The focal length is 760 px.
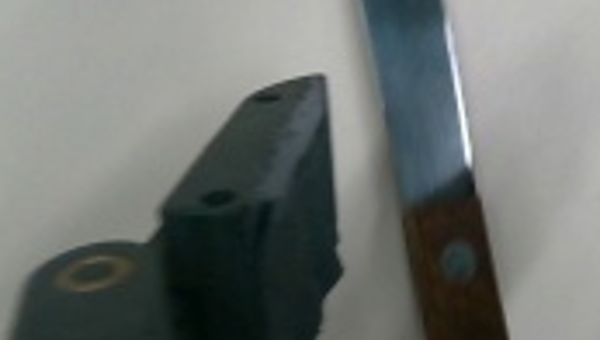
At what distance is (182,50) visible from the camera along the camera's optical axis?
128 millimetres

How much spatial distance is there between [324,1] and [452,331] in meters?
0.060

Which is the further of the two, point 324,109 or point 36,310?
point 324,109

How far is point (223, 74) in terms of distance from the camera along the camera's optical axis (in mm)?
128

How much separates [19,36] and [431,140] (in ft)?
0.217

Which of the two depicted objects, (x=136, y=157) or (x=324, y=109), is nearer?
(x=324, y=109)

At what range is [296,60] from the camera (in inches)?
5.08

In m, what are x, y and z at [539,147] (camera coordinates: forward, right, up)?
(0.130, 0.043, 0.004)

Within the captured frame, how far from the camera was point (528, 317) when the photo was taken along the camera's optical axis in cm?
12.9

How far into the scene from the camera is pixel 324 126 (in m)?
0.101

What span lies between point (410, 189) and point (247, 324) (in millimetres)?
58

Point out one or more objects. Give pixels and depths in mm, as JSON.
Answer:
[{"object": "knife", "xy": [438, 175], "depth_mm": 128}]

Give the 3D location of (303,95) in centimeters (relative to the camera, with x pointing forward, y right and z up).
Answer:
(10.2, 0.1, 1.0)

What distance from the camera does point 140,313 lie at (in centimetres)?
7.0

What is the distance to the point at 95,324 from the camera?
7.0 centimetres

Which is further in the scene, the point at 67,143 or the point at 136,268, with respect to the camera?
the point at 67,143

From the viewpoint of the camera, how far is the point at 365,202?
0.128 metres

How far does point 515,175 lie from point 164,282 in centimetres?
7.4
